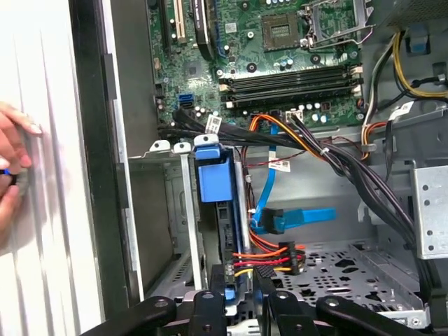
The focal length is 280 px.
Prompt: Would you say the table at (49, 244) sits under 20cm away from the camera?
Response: No

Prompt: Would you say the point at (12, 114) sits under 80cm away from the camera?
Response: Yes

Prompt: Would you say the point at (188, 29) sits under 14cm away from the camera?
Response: No

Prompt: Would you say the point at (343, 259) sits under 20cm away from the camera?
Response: No

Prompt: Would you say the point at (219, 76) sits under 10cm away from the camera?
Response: No

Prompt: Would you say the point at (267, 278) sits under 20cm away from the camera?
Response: Yes

